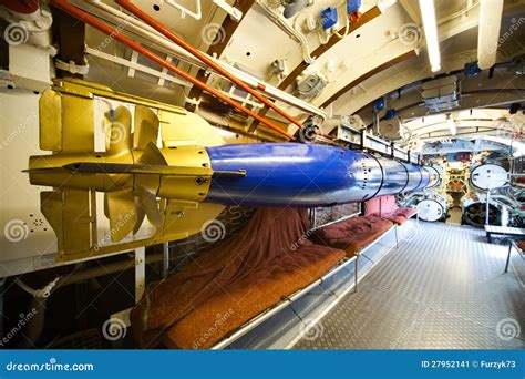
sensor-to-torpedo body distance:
9.0 feet
